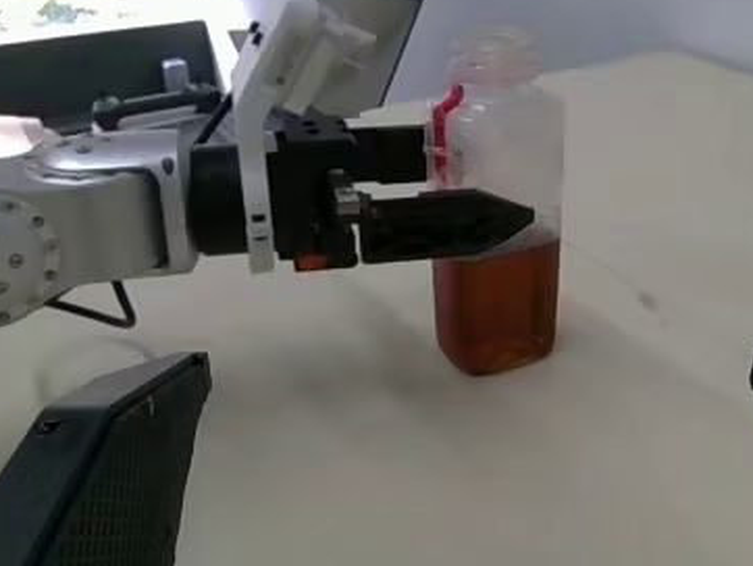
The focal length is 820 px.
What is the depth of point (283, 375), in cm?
38.7
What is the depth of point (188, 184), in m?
0.324
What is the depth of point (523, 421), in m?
0.349
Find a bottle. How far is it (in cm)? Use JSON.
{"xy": [496, 134], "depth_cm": 33.6}
